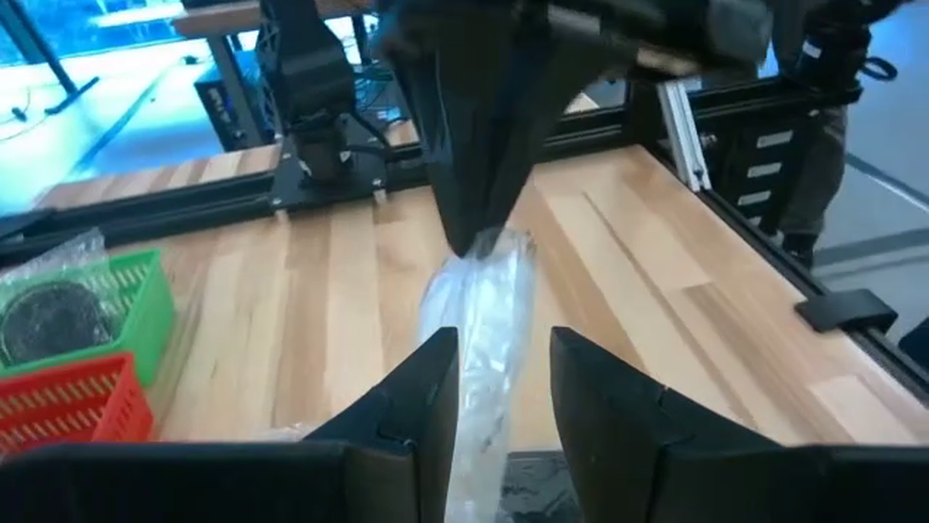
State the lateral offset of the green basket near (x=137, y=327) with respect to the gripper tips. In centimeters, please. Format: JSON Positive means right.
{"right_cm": -24.8}

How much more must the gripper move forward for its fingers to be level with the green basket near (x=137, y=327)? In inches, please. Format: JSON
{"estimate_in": 8.0}

